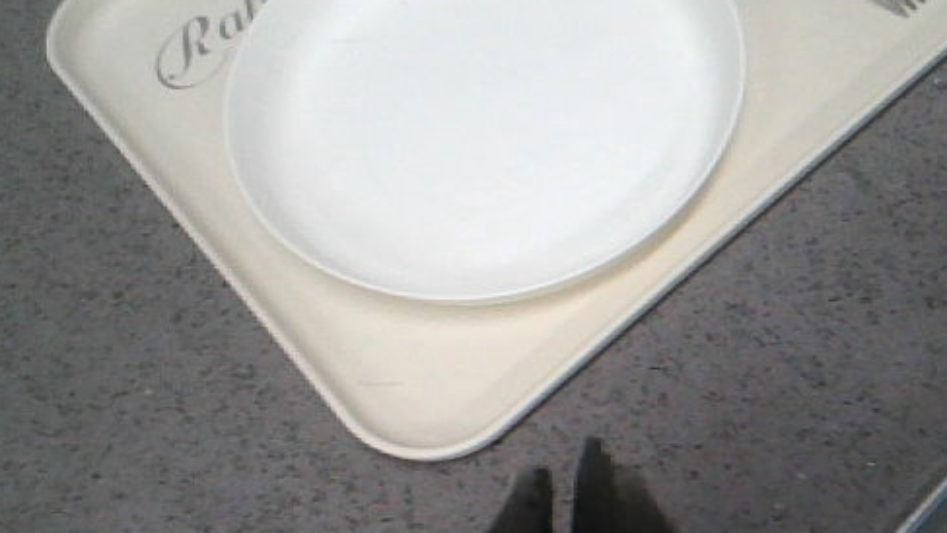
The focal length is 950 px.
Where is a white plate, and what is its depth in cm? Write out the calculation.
Position in the image: (491, 88)
Edge pixels: (226, 98), (739, 98)
Apparent size = 739 − 226 = 513 px
True size ≈ 18.2 cm
Depth = focal length × true size / apparent size = 950 × 18.2 / 513 = 33.7 cm
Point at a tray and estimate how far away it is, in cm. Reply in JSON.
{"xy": [426, 380], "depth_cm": 30.6}
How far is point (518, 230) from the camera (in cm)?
32.5
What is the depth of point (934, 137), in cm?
32.6
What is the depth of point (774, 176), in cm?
32.4
